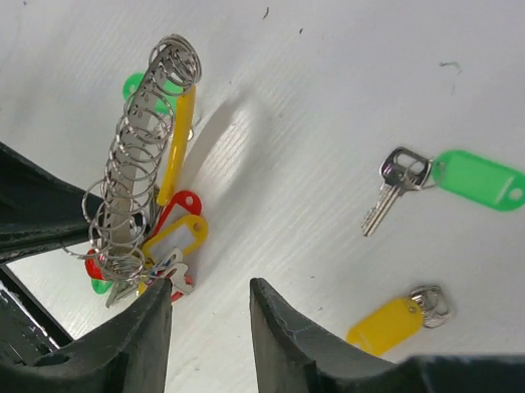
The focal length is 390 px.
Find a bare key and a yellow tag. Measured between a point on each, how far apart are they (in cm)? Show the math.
Bare key: pixel (402, 179), depth ≈ 21.6 cm
Yellow tag: pixel (398, 320), depth ≈ 22.0 cm
Difference in the image plane ≈ 7.9 cm
Depth difference = 22.0 - 21.6 = 0.4 cm
Total distance = √(difference in the image plane² + depth difference²) = √(7.9² + 0.4²) = 7.9 cm
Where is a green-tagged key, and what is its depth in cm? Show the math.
Location: (498, 186)
Edge pixels: (473, 201), (488, 159)
Size in the image = √((488 - 473)² + (201 - 159)²) = 45 px
Real size ≈ 2.2 cm
Distance from the camera = focal length × real size / size in the image = 390 × 2.2 / 45 = 19.1 cm
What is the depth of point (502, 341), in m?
0.213
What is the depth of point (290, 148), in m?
0.235
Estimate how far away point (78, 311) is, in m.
0.306
